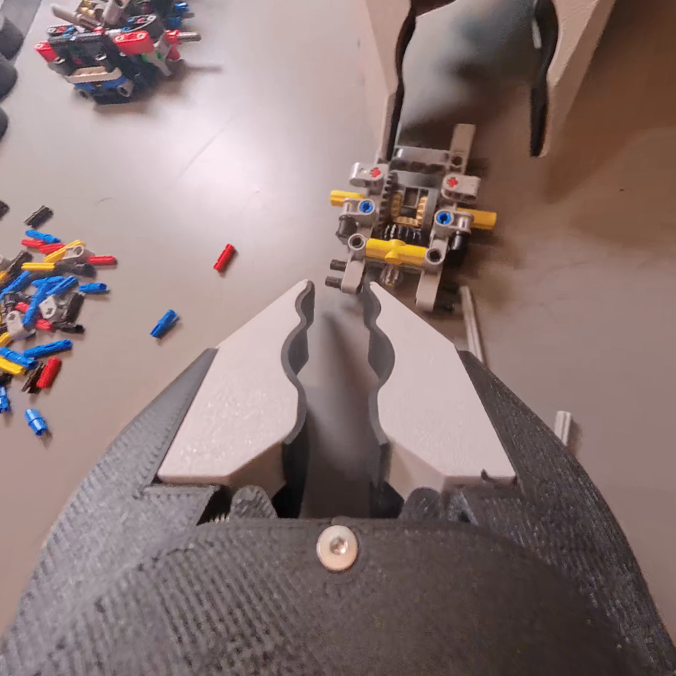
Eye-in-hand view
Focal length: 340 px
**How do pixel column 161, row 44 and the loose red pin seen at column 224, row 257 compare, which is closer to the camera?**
the loose red pin seen at column 224, row 257

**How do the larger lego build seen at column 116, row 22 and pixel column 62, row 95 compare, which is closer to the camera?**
the larger lego build seen at column 116, row 22

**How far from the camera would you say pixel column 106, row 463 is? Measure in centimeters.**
6.7 centimeters

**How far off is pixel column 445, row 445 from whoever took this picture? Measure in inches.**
2.8 inches

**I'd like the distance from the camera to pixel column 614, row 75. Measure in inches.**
6.3 inches

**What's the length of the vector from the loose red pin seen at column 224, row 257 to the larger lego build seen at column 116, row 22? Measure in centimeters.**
18.6 centimeters

